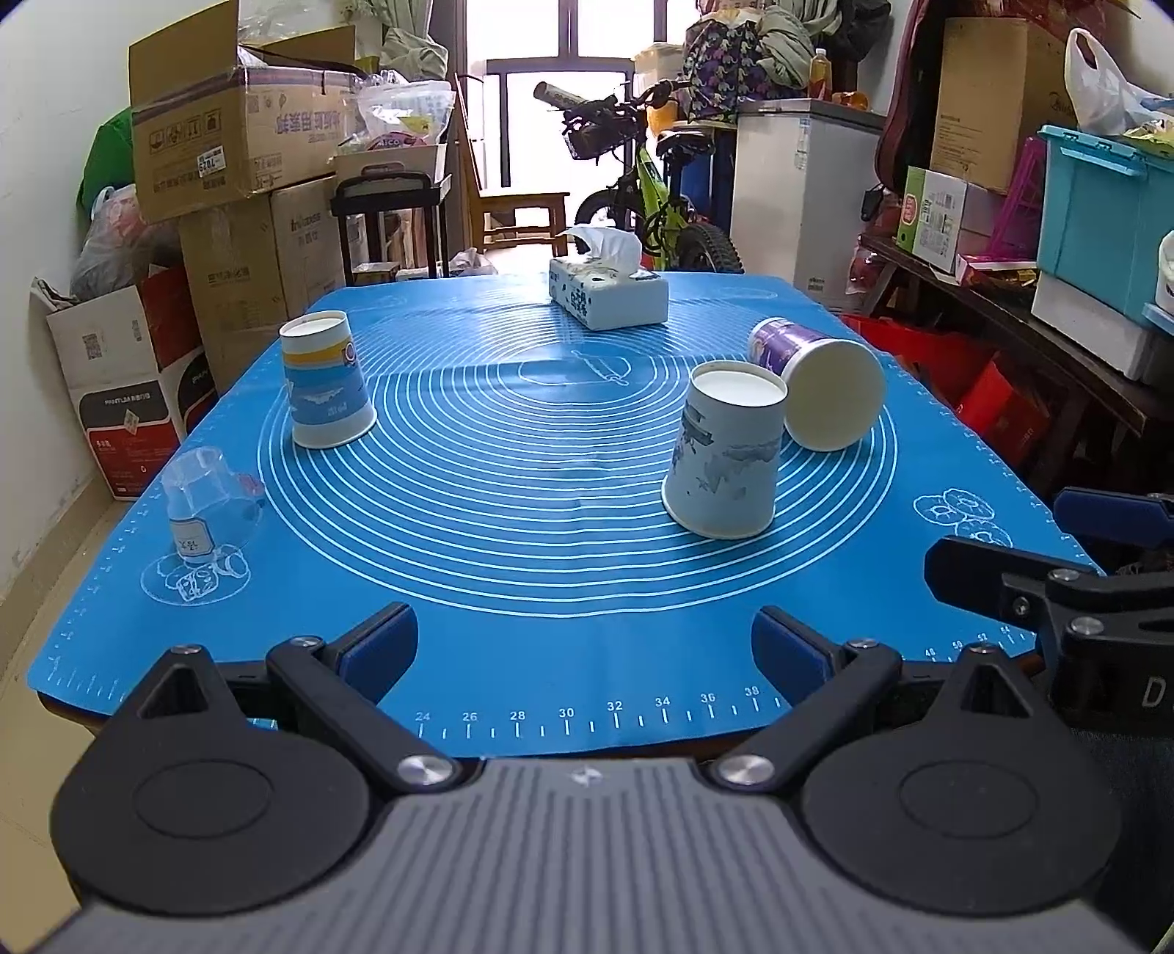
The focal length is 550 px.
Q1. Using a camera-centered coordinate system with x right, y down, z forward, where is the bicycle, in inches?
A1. 6.0, -23.8, 46.2

